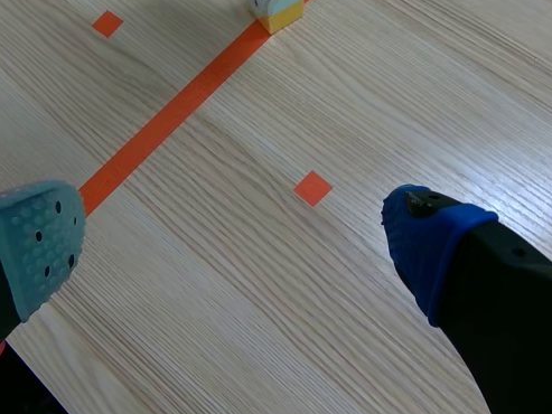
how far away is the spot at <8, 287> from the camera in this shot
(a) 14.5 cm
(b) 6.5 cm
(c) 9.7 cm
c
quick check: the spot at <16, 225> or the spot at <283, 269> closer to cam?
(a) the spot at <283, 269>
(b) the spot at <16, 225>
b
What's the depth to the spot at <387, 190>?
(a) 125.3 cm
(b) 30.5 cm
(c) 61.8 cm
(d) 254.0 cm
b
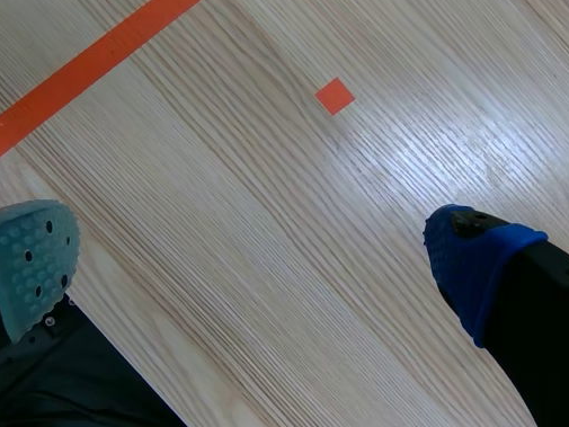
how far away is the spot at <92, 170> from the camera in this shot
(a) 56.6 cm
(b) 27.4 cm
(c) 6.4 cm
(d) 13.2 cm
b
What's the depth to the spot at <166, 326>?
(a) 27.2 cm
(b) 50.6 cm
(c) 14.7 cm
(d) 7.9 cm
a
